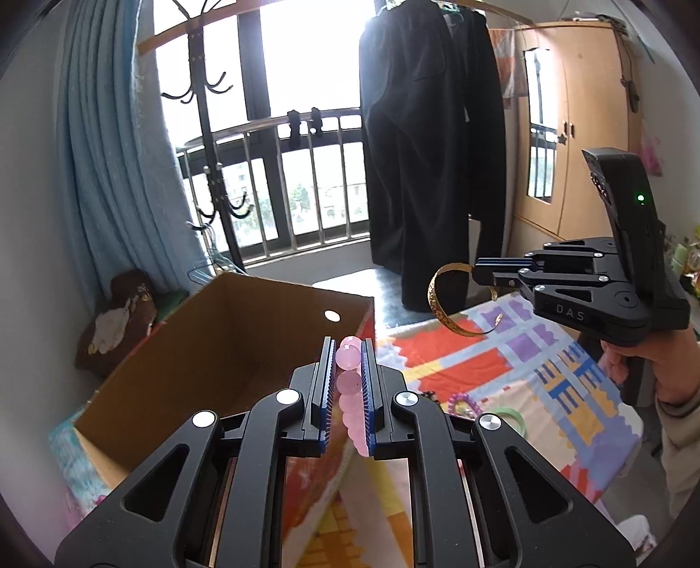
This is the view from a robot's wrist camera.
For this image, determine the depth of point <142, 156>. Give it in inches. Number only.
24.1
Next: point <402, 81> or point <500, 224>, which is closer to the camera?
point <402, 81>
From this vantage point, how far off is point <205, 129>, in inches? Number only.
21.5
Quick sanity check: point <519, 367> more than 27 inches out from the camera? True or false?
false
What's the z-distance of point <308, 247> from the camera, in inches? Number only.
46.8
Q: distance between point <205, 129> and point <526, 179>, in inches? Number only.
61.1
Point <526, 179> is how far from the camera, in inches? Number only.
47.3
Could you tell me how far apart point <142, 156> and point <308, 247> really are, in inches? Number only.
31.3
